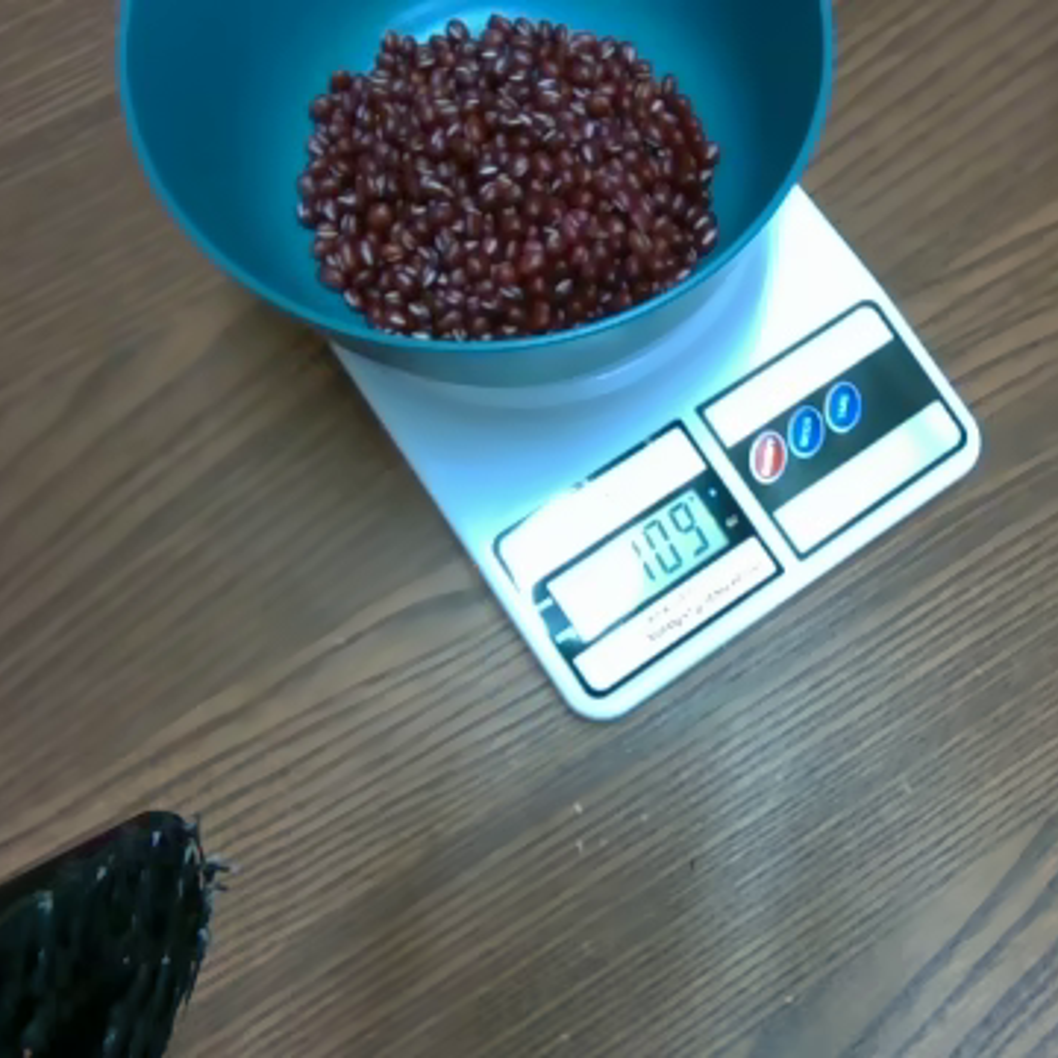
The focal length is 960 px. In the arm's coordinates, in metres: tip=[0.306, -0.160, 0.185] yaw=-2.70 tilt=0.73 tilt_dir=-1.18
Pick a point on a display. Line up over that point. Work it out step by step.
Display: pixel (645, 559)
Spot straight below the gripper: (639, 822)
Offset right in the picture ~ 0.001 m
Offset up in the picture ~ 0.075 m
Picture right, in the arm's axes = (cos(yaw), sin(yaw)) = (cos(-2.70), sin(-2.70)) = (-0.904, -0.427)
Picture up, in the arm's axes = (-sin(yaw), cos(yaw)) = (0.427, -0.904)
Move = offset right * picture right + offset up * picture up = 0.001 * (-0.904, -0.427) + 0.075 * (0.427, -0.904) = (0.031, -0.068) m
Goal = tip + move = (0.306, -0.160) + (0.031, -0.068) = (0.337, -0.228) m
Length of the move = sqrt(0.031**2 + (-0.068)**2) = 0.075 m
Lined up before the move (within 0.02 m)? 0.075 >= 0.02, so no
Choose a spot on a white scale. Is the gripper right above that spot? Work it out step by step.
White scale: pixel (656, 489)
Spot straight below the gripper: (639, 822)
Offset right in the picture ~ 0.003 m
Offset up in the picture ~ 0.096 m
Picture right, in the arm's axes = (cos(yaw), sin(yaw)) = (cos(-2.70), sin(-2.70)) = (-0.904, -0.427)
Picture up, in the arm's axes = (-sin(yaw), cos(yaw)) = (0.427, -0.904)
Move = offset right * picture right + offset up * picture up = 0.003 * (-0.904, -0.427) + 0.096 * (0.427, -0.904) = (0.038, -0.088) m
Goal = tip + move = (0.306, -0.160) + (0.038, -0.088) = (0.344, -0.248) m
Length of the move = sqrt(0.038**2 + (-0.088)**2) = 0.096 m
Lined up (within 0.02 m)? 0.096 >= 0.02, so no
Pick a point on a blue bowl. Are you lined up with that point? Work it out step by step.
Blue bowl: pixel (227, 60)
Spot straight below the gripper: (639, 822)
Offset right in the picture ~ -0.112 m
Offset up in the picture ~ 0.192 m
Picture right, in the arm's axes = (cos(yaw), sin(yaw)) = (cos(-2.70), sin(-2.70)) = (-0.904, -0.427)
Picture up, in the arm's axes = (-sin(yaw), cos(yaw)) = (0.427, -0.904)
Move = offset right * picture right + offset up * picture up = -0.112 * (-0.904, -0.427) + 0.192 * (0.427, -0.904) = (0.183, -0.126) m
Goal = tip + move = (0.306, -0.160) + (0.183, -0.126) = (0.489, -0.286) m
Length of the move = sqrt(0.183**2 + (-0.126)**2) = 0.222 m
Lined up (within 0.02 m)? 0.222 >= 0.02, so no
